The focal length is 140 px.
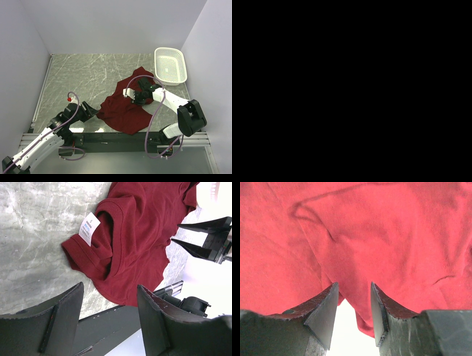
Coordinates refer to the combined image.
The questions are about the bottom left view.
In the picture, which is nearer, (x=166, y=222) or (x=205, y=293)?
(x=166, y=222)

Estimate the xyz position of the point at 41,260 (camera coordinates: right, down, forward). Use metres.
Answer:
(-0.089, -0.011, 0.171)

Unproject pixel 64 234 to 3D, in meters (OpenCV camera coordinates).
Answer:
(-0.066, -0.046, 0.184)

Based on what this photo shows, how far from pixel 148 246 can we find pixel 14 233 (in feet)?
0.775

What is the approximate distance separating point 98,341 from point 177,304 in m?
0.326

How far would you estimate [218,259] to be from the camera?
10.96 inches

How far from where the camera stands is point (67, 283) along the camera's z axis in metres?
0.208

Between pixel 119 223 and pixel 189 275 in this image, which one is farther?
pixel 189 275

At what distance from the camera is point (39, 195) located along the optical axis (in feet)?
0.491

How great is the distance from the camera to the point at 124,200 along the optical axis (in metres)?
0.194

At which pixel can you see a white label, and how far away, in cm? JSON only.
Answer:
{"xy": [89, 229], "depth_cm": 16.6}

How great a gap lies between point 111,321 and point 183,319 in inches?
11.11

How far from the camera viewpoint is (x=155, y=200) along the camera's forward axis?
1.003 feet

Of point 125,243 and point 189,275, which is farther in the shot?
point 189,275

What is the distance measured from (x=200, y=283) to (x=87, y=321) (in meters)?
0.675

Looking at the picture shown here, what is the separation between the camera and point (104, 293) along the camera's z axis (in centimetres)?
26.2

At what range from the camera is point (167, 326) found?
0.202 feet

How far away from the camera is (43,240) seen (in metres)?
0.166
